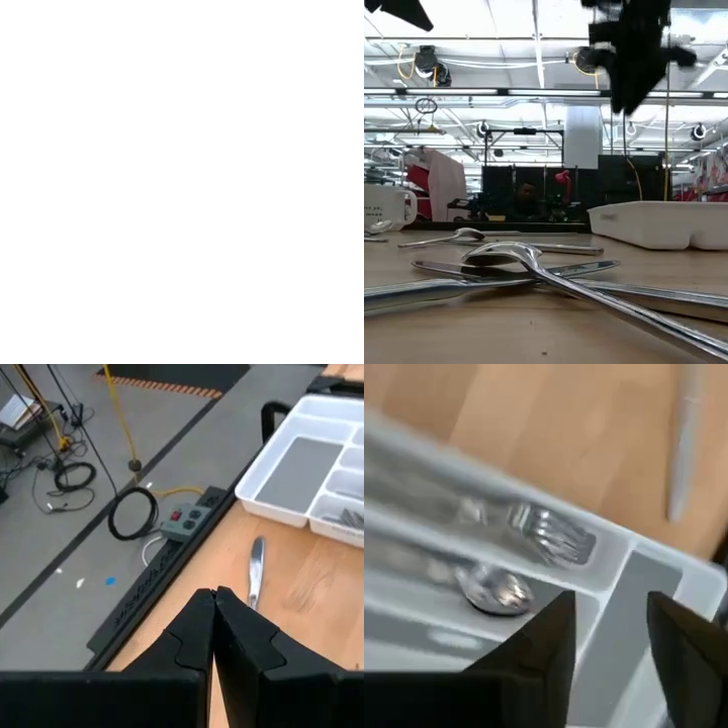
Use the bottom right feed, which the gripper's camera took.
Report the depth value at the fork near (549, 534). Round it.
27 cm
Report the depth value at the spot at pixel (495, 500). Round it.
26 cm
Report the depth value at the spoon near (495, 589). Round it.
27 cm
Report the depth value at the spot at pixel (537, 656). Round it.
6 cm
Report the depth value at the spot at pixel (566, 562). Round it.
28 cm
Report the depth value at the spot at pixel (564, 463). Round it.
29 cm
